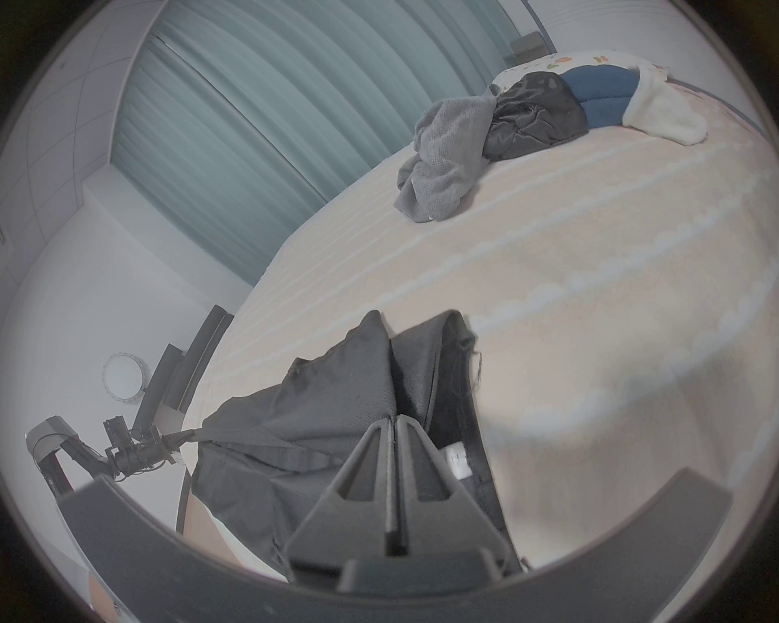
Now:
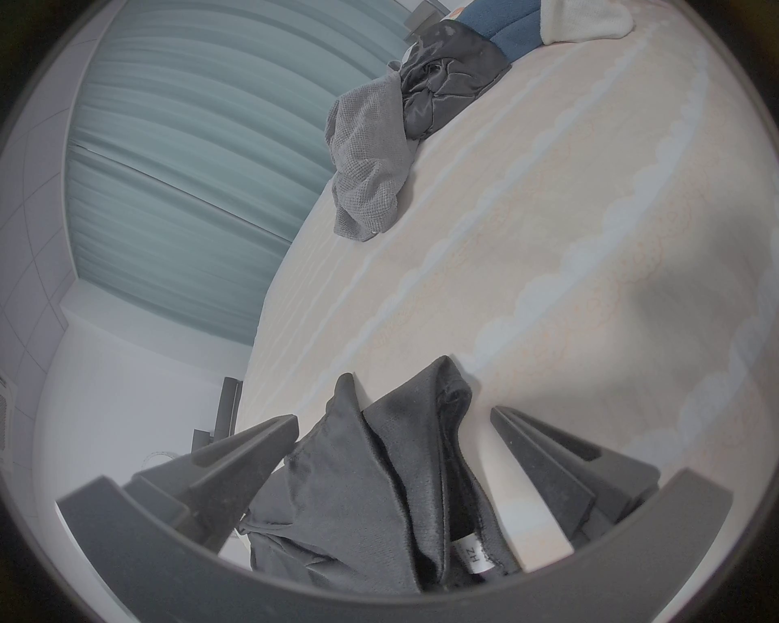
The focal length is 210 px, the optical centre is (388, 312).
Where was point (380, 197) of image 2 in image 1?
[449, 193]
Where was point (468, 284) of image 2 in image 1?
[499, 276]
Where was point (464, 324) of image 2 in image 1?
[489, 298]
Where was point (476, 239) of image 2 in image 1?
[513, 249]
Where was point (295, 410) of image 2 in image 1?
[302, 341]
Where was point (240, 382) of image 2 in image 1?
[229, 314]
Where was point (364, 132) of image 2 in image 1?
[455, 138]
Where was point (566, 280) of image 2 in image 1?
[563, 290]
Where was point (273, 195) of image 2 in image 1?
[327, 151]
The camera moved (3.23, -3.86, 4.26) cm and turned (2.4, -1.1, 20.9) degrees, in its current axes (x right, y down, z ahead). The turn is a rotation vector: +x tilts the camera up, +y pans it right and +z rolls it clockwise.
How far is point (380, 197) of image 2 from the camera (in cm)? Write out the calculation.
In image 1: (449, 193)
Lens distortion: too large to triangulate
Depth: about 19.7 cm
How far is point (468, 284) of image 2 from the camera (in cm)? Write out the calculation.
In image 1: (499, 276)
Lens distortion: too large to triangulate
Depth: about 11.9 cm
